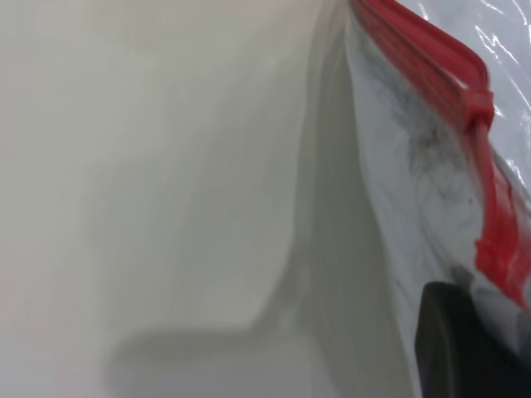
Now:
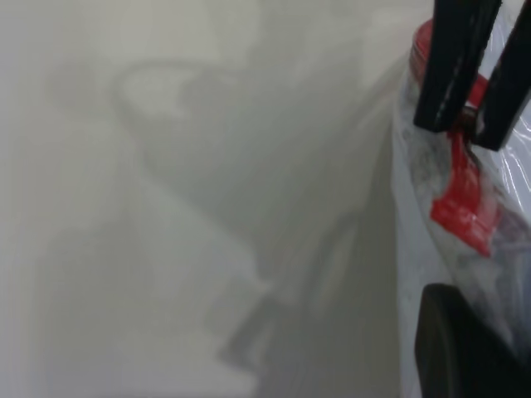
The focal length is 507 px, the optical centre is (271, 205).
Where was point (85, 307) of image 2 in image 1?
[188, 85]
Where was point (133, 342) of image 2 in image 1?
[232, 117]
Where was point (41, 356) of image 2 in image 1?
[152, 122]
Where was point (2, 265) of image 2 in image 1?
[113, 45]
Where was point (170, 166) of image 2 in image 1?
out of view
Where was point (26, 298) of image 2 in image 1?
[136, 73]
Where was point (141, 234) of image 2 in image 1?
[235, 26]
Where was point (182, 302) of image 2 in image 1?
[274, 87]
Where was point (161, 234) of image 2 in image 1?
[253, 27]
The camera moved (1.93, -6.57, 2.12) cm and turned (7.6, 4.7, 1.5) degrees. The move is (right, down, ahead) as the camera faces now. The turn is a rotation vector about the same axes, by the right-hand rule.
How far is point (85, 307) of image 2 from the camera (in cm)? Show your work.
Same point in image 1: (188, 85)
Lens distortion: small
Corrected for the turn = (188, 85) rotated by (-7.6, -4.7, -1.5) degrees = (145, 156)
Disparity in y = 156 - 307 = -151 px
Pixels from centre = 156 - 205 = -49 px
Depth = (focal length * move down - pixels from centre * move ahead) / disparity = (507 * (-6.57) - (-49) * 2.12) / (-151) = (-3330.99 - (-103.88)) / (-151) = -3227.11 / (-151) = 21.4 cm
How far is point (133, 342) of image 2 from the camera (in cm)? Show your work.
Same point in image 1: (232, 117)
Lens distortion: small
Corrected for the turn = (232, 117) rotated by (-7.6, -4.7, -1.5) degrees = (189, 186)
Disparity in y = 186 - 342 = -156 px
Pixels from centre = 186 - 205 = -19 px
Depth = (focal length * move down - pixels from centre * move ahead) / disparity = (507 * (-6.57) - (-19) * 2.12) / (-156) = (-3330.99 - (-40.28)) / (-156) = -3290.71 / (-156) = 21.1 cm
